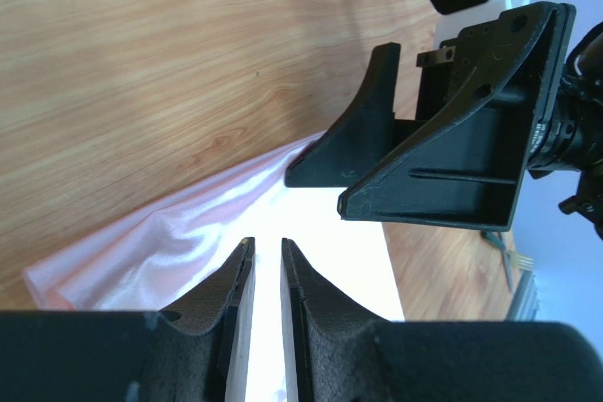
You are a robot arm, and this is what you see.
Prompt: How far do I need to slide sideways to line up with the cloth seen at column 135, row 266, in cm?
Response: 6.4 cm left

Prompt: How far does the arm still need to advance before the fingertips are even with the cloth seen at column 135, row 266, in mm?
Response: 8 mm

